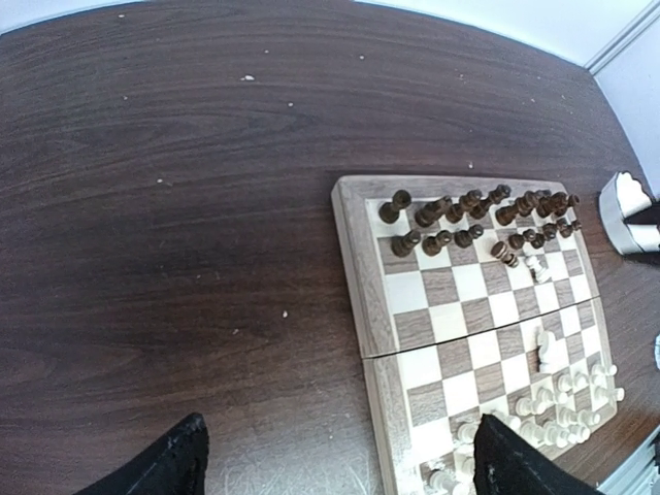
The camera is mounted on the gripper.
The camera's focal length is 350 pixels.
Prompt: Which one's further back, the point at (118, 17) or the point at (239, 349)? Reply in plain English.
Response: Measured from the camera, the farther of the point at (118, 17) and the point at (239, 349) is the point at (118, 17).

Prompt: Camera distance of the point at (295, 482) in mm? Reply in plain English.
Response: Along the camera's viewing axis, the point at (295, 482) is 219 millimeters out.

Prompt: The point at (359, 36) vs the point at (145, 78), which is nearer the lens? Reply in plain English.
Response: Weighing the point at (359, 36) against the point at (145, 78) for camera distance, the nearer is the point at (145, 78).

Prompt: what depth is the point at (464, 139) at
Report lengths in mm. Reply in plain English.
Response: The point at (464, 139) sits 362 millimeters from the camera.

Prompt: What's the camera's distance to the point at (259, 462) in mm? Reply in plain English.
Response: The distance from the camera to the point at (259, 462) comes out to 217 millimeters.

